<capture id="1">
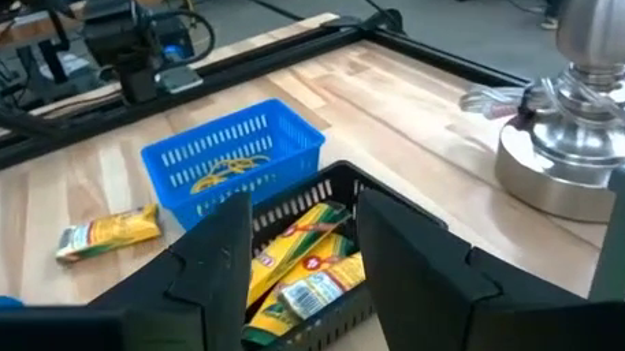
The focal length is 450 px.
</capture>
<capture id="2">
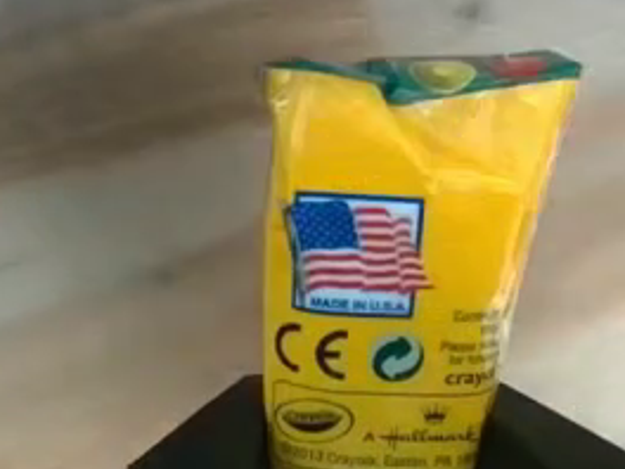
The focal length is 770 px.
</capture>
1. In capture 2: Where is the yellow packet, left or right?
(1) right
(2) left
(1) right
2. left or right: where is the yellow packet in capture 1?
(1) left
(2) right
(1) left
